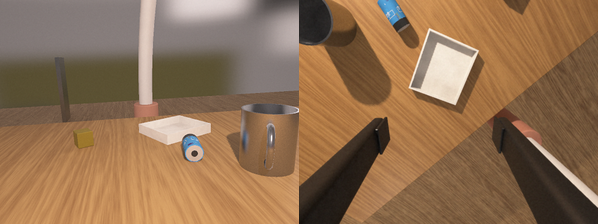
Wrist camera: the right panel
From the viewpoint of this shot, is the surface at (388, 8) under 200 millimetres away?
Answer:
no
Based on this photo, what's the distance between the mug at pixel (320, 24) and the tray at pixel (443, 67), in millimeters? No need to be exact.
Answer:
260
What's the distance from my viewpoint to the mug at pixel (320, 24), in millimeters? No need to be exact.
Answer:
358
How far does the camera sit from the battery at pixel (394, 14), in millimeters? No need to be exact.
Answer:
341
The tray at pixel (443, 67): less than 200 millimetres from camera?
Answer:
no
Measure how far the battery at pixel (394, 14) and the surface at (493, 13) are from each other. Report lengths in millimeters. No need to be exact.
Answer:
209
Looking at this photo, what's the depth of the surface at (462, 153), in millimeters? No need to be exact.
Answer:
1308
